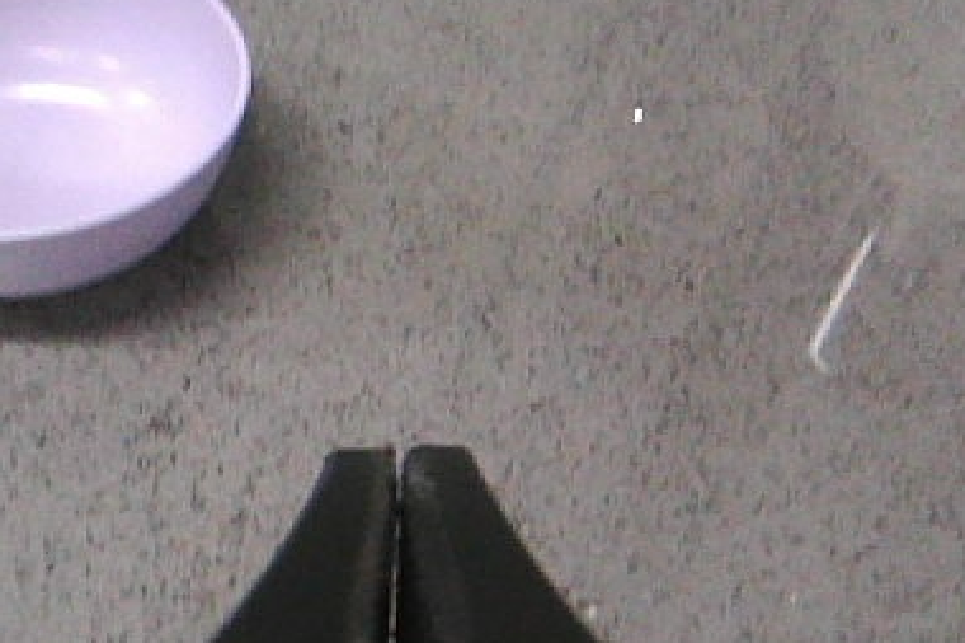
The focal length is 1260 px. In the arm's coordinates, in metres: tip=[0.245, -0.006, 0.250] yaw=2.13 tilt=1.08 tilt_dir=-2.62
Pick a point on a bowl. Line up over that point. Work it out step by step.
Bowl: pixel (1, 108)
Spot straight below the gripper: below the image
Offset right in the image ~ -0.111 m
Offset up in the image ~ 0.236 m
Image right, in the arm's axes = (cos(yaw), sin(yaw)) = (cos(2.13), sin(2.13)) = (-0.531, 0.848)
Image up, in the arm's axes = (-sin(yaw), cos(yaw)) = (-0.848, -0.531)
Move = offset right * image right + offset up * image up = -0.111 * (-0.531, 0.848) + 0.236 * (-0.848, -0.531) = (-0.141, -0.219) m
Goal = tip + move = (0.245, -0.006) + (-0.141, -0.219) = (0.104, -0.225) m
Distance to move = sqrt((-0.141)**2 + (-0.219)**2) = 0.260 m
Already lined up (within 0.02 m)? 0.260 >= 0.02, so no
